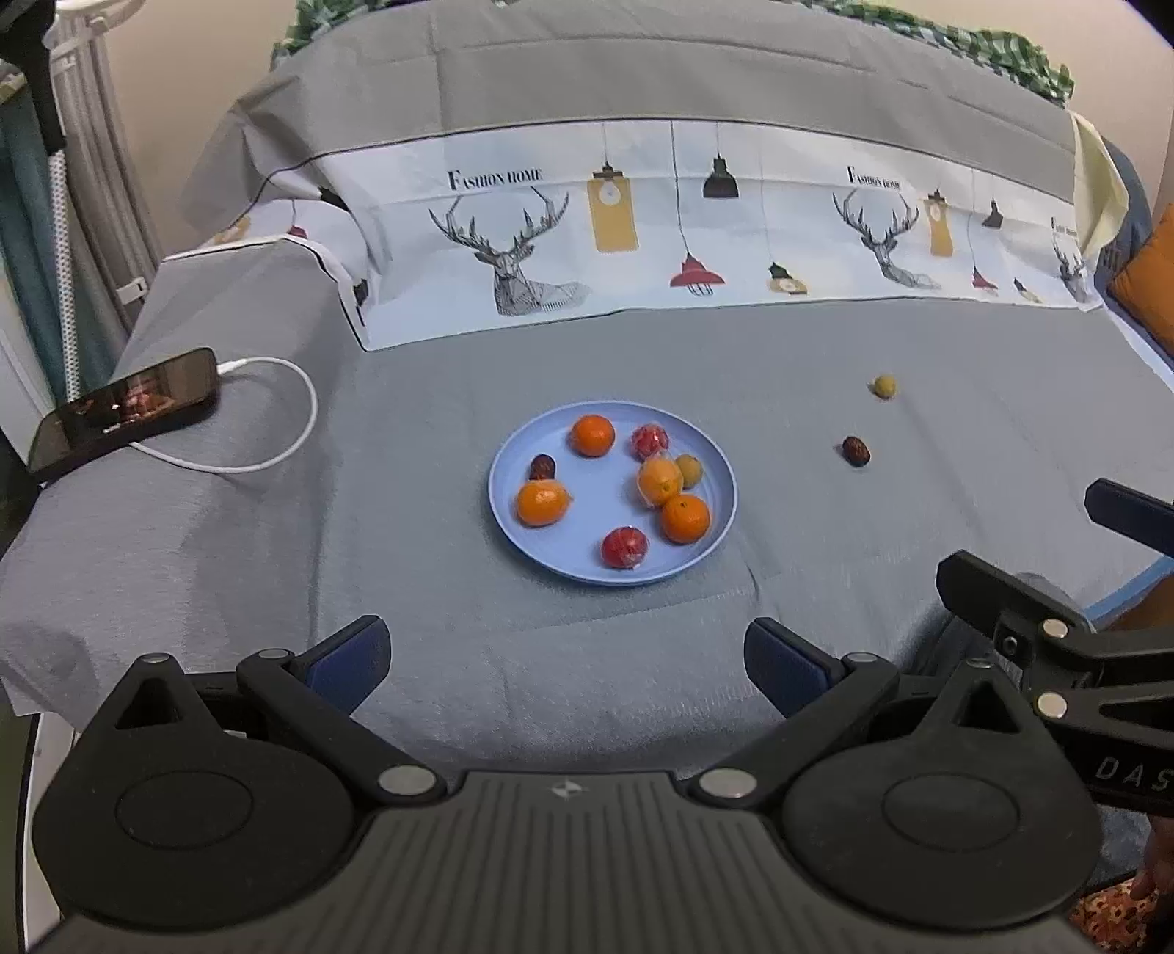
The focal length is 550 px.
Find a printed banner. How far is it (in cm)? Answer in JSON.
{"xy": [569, 220], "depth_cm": 68.5}
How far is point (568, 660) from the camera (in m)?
0.358
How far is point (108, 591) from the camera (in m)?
0.208
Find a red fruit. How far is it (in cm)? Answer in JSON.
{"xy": [625, 544], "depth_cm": 38.9}
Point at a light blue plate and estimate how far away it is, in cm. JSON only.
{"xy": [601, 485], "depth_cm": 45.7}
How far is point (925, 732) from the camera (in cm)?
6.3
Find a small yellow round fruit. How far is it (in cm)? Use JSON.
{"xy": [690, 468], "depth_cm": 44.8}
